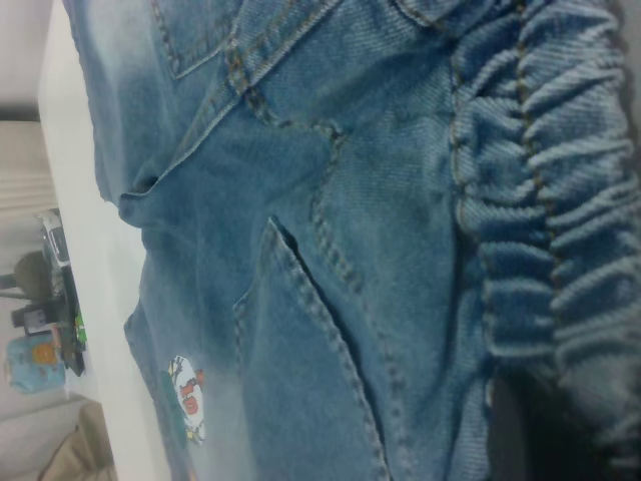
Which is the more distant of the spot at (33,352) and the spot at (58,94)? the spot at (33,352)
Depth estimate for the spot at (115,298), please. Measure in cm. roughly 61.8 cm
The spot at (40,345) is how far from the camera? Measure in cm. roughly 219.5 cm
Find which of the spot at (111,269) and the spot at (103,455) lies farther from the camera. the spot at (103,455)
Please tell me the depth of the spot at (60,182) as seen from the camera. Measure in cm. roughly 82.9 cm
what is distance between the spot at (111,269) and the spot at (60,182)
Measure in cm. roughly 28.1 cm
